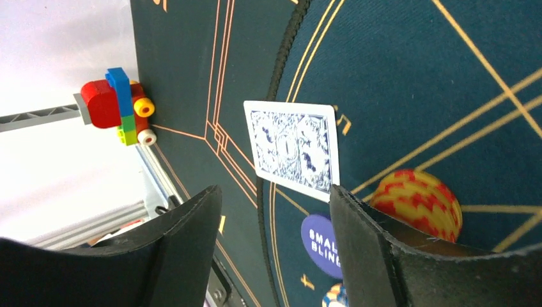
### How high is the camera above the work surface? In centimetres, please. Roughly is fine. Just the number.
12

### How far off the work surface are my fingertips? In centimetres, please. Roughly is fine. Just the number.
5

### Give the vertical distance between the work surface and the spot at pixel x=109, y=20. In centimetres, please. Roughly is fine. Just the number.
2

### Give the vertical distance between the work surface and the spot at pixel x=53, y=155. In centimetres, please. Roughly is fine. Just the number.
15

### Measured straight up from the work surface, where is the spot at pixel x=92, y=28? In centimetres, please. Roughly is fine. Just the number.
4

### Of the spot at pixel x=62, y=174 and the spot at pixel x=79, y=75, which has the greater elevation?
spot at pixel x=62, y=174

